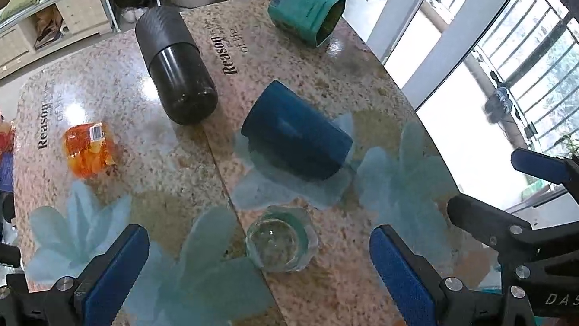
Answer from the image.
Question: If the orange jar seen at (87, 143) is towed to the right on screen, is it being pulled toward the dark blue cup seen at (281, 126)?
Answer: Yes.

Question: If the photo is rotated 180 degrees, on which side of the dark blue cup seen at (281, 126) does the orange jar seen at (87, 143) appear, left or right?
Answer: Right.

